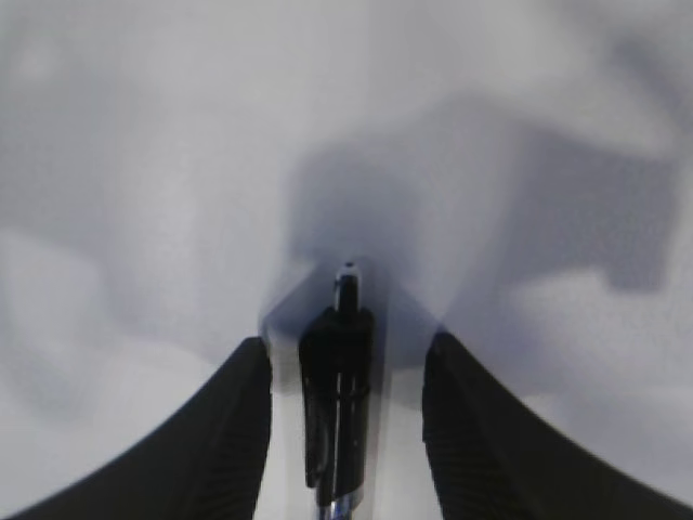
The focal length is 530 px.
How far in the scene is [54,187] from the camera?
0.380ft

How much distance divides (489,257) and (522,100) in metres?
0.03

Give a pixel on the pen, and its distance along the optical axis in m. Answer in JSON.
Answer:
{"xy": [338, 406], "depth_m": 0.117}

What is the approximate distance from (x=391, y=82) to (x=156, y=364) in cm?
8.6

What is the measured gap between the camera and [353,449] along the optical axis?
12.2 centimetres

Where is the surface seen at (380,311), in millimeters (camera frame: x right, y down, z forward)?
(7, 16, 117)

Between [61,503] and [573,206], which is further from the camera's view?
[573,206]

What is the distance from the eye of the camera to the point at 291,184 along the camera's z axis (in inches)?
4.30

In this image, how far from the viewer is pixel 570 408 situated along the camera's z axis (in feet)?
0.40

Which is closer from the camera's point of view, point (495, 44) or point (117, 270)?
point (495, 44)

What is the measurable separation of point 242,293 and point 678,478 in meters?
0.11

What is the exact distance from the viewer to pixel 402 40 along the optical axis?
9.7 cm

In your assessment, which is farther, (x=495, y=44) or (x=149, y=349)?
(x=149, y=349)

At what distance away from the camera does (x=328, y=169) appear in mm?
107

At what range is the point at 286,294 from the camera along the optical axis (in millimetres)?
118

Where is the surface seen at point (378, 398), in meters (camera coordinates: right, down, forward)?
(0.007, 0.038, 0.125)

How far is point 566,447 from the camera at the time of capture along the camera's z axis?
0.07 meters

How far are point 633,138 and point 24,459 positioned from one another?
6.63 inches
